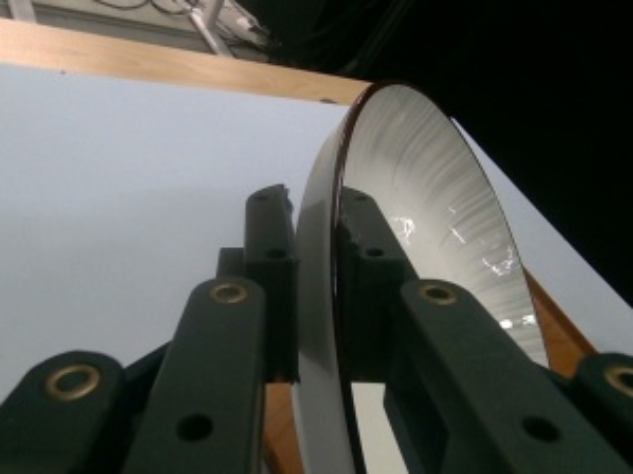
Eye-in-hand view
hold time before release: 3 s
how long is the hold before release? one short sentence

The hold before release is 3 s.

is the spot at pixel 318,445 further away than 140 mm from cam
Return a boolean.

false

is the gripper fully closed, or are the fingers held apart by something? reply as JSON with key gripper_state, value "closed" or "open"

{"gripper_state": "open"}

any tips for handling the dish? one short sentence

Grip it gently but firmly by the rim, since the glossy surface could slip or chip.

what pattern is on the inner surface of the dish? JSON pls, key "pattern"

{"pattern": "fine grey streaks on a glossy whitish surface"}

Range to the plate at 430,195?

208 mm

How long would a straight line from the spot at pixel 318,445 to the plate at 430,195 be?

144 mm

